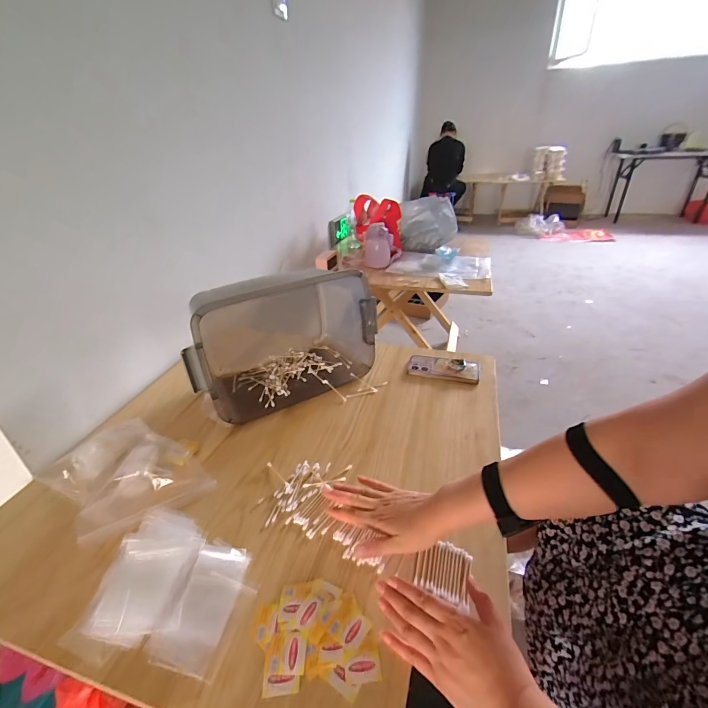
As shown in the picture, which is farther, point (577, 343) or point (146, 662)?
point (577, 343)

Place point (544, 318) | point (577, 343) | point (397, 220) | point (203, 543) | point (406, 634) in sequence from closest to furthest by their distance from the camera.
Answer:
point (406, 634)
point (203, 543)
point (397, 220)
point (577, 343)
point (544, 318)

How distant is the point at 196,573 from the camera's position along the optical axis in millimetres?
477

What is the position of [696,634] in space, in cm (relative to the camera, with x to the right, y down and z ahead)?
(35.8, 29.4, 38.6)

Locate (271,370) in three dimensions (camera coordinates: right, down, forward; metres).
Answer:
(-0.194, 0.039, 0.870)

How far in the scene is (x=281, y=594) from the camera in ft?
1.534

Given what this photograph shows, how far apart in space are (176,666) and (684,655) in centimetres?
54.5

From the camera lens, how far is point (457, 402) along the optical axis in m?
0.770

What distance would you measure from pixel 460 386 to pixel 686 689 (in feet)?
1.726

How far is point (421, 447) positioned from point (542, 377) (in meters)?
1.375

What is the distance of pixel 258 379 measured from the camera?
0.862 meters

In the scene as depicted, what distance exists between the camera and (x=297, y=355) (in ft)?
3.049

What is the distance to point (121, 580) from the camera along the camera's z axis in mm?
455

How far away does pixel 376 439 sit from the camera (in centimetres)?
68.0

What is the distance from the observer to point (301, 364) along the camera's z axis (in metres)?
0.888

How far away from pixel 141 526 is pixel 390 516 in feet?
1.185

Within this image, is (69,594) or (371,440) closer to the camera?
(69,594)

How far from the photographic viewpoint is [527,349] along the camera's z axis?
2.016m

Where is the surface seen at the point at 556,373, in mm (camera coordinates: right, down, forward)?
(1001, 99, 1823)

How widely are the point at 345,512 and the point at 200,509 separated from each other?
23.9cm

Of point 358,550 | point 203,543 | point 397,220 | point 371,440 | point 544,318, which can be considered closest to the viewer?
point 358,550

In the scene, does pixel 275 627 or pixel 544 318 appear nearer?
pixel 275 627

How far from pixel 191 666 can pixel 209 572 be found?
0.096 meters
